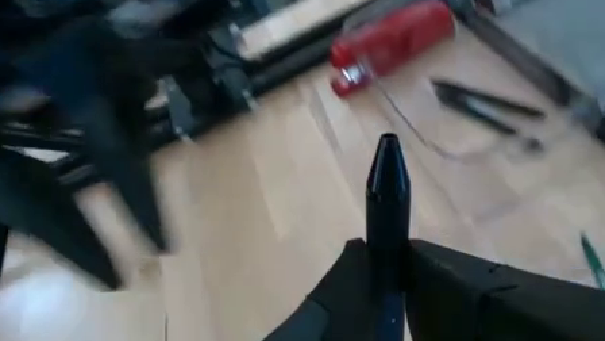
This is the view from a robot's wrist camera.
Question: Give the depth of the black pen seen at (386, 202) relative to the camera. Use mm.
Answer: ~96 millimetres

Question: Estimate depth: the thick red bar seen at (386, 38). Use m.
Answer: ~0.555 metres

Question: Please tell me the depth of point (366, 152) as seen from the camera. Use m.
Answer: ~0.514 metres

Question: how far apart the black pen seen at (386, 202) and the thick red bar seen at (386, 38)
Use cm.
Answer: ~49.9 centimetres

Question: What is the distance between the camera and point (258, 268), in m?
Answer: ~0.472 metres

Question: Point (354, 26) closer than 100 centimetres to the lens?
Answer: Yes

